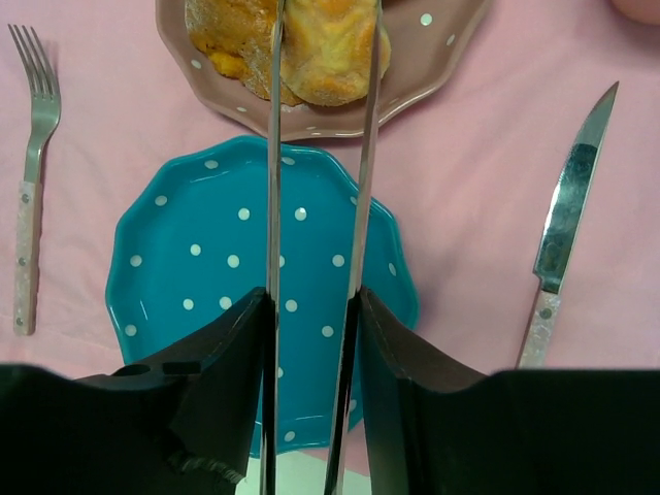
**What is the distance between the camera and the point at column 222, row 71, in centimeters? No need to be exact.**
The depth is 24 centimeters.

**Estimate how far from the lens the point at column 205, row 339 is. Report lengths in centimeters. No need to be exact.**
Approximately 9 centimeters.

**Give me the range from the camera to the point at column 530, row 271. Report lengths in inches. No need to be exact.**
Looks like 9 inches.

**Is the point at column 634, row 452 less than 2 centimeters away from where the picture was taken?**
no

